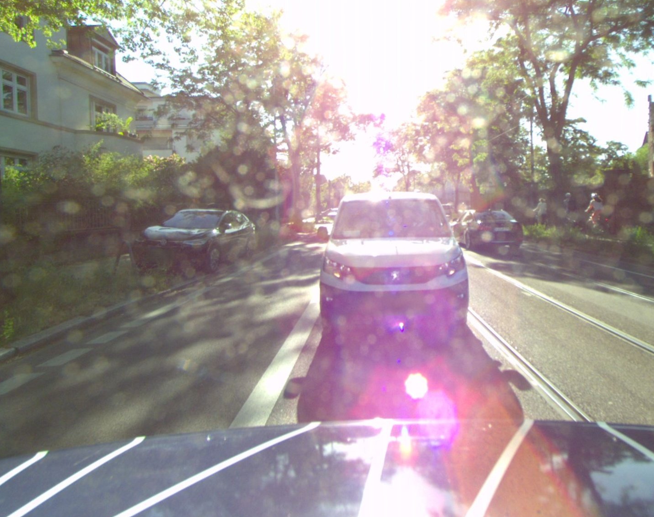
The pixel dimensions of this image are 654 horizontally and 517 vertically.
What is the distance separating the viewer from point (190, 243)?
1042 centimetres

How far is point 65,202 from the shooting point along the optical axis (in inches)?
492

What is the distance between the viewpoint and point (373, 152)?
2940 inches

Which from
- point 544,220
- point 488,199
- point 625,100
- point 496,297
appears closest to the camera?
point 496,297

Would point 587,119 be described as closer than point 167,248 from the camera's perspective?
No

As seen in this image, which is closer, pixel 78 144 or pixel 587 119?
pixel 78 144

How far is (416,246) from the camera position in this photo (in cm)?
515

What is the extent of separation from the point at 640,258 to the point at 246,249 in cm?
1120

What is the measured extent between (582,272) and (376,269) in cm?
746

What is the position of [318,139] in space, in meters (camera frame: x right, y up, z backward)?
(-0.50, 11.46, -39.35)

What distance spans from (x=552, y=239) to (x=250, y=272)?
10.9 metres

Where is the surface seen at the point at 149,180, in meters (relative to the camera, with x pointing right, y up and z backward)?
(-7.76, 3.59, -19.85)

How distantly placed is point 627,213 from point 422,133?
32159 mm

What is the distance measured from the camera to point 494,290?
305 inches

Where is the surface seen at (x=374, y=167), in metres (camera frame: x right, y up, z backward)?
(9.20, 16.78, -74.55)

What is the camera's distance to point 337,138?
3783cm

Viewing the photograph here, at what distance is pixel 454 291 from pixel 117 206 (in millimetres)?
13117

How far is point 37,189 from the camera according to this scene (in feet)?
38.6

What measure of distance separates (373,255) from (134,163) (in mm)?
18421

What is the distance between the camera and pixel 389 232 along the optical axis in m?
5.70

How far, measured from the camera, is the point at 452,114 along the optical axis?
23429mm

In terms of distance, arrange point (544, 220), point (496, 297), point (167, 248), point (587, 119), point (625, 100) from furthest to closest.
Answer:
point (587, 119), point (544, 220), point (625, 100), point (167, 248), point (496, 297)

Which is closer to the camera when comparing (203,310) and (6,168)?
(203,310)
